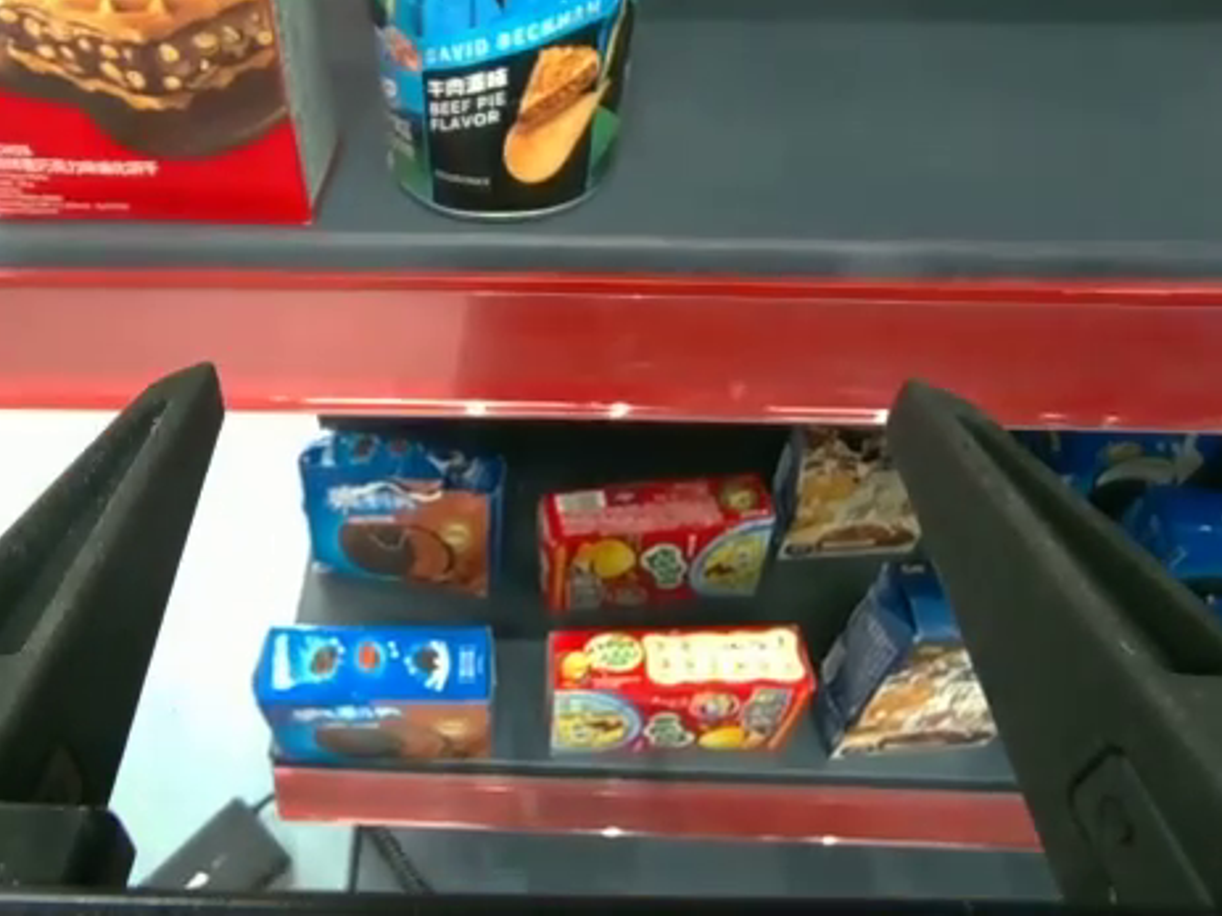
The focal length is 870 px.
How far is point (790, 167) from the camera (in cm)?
24.6
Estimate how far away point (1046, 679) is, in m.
0.090
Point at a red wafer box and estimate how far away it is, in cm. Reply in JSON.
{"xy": [104, 85], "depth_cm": 20.5}
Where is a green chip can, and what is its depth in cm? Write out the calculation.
Location: (497, 85)
Endpoints: (386, 92), (616, 92)
Size in pixels = 616 − 386 = 230 px
True size ≈ 5.8 cm
Distance = focal length × true size / size in pixels = 870 × 5.8 / 230 = 21.9 cm
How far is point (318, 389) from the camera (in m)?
0.238
